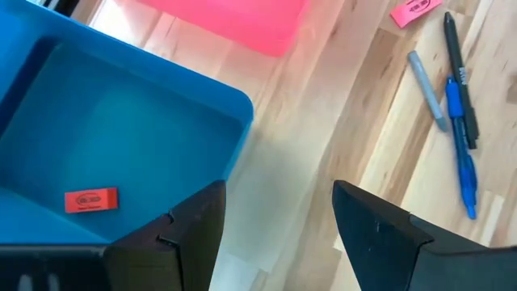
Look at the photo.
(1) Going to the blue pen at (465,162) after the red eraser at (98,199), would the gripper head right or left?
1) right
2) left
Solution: 1
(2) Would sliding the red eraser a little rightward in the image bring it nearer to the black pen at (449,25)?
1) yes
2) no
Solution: 1
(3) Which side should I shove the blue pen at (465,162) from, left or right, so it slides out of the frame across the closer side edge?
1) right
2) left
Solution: 2
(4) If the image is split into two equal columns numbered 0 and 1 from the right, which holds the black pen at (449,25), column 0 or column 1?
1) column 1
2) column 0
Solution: 2
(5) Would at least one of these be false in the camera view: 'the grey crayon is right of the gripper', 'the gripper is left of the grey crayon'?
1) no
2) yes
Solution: 1
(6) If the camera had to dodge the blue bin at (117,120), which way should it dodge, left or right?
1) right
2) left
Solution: 1
